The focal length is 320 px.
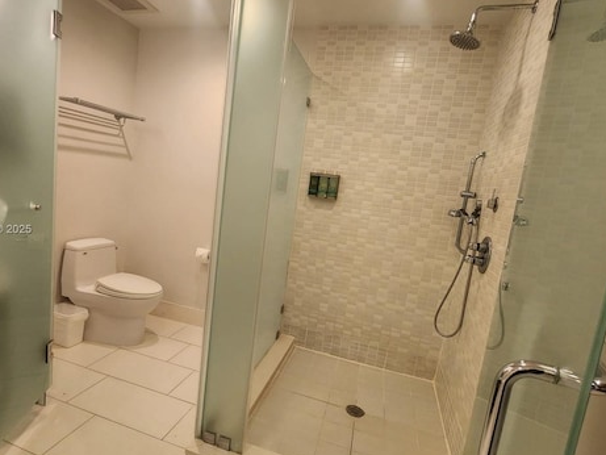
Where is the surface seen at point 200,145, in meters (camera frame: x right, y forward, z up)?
(-0.87, 2.64, 0.69)

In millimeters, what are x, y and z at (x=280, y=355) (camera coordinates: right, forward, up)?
(-173, 2277, -917)

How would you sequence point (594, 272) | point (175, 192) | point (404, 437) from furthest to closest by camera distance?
1. point (175, 192)
2. point (404, 437)
3. point (594, 272)

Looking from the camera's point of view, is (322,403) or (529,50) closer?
(529,50)

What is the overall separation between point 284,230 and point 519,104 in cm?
144

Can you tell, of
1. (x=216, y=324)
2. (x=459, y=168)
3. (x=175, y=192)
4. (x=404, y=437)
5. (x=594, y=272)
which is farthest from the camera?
(x=175, y=192)

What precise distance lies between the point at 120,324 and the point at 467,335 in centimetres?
230

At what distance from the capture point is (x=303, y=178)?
8.07ft

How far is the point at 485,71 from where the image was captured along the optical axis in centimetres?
212

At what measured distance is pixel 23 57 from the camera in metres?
1.28

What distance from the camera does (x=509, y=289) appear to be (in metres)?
1.08

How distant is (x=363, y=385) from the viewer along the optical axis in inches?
86.7

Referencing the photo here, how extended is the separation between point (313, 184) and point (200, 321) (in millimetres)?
1578

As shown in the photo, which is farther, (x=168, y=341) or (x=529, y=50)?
(x=168, y=341)

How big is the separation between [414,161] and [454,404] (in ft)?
4.91

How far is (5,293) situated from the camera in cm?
138

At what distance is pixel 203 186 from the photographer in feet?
8.77

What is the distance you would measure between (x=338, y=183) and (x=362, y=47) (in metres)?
0.95

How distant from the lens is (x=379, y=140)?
230 cm

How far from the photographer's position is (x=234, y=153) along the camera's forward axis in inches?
50.7

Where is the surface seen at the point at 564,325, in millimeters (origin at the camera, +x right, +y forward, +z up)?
(497, 647, -188)

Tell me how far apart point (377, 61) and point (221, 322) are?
78.5 inches

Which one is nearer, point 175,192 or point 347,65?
point 347,65
